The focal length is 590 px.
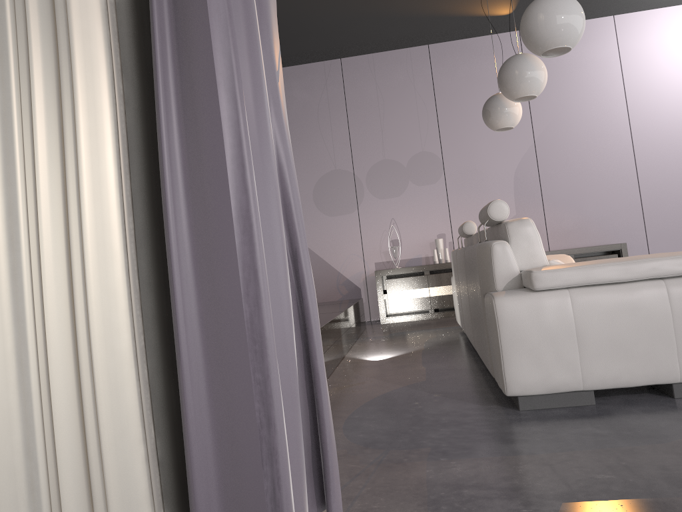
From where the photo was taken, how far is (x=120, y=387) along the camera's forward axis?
84 cm

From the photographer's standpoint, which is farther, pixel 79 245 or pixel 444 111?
pixel 444 111

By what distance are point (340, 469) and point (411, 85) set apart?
5.39 m

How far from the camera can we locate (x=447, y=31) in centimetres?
631

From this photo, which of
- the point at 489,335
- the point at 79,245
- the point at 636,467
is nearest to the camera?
the point at 79,245

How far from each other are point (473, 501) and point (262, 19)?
132cm

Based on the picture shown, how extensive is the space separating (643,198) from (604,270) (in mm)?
4598

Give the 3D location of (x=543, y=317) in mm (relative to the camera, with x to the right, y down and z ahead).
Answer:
(771, 343, 2249)

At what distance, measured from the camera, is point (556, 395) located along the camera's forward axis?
2.26 meters

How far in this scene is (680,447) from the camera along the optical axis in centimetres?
171

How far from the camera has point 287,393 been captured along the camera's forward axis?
1006 mm

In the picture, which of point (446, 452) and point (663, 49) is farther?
point (663, 49)

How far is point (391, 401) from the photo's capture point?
2.68m

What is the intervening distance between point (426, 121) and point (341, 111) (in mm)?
970

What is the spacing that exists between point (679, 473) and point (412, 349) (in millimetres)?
2689

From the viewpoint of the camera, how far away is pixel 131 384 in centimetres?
85

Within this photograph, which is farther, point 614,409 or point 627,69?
point 627,69

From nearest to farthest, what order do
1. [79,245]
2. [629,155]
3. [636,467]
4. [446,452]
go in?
[79,245] < [636,467] < [446,452] < [629,155]

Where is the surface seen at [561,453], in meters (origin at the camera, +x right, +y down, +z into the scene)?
(0.66, 0.68, 1.77)

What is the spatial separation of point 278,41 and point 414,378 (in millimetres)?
2123

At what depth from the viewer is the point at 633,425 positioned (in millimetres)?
1958

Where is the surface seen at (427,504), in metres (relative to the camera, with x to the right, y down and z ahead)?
(0.22, 0.71, 1.51)

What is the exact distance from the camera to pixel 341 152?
669 cm
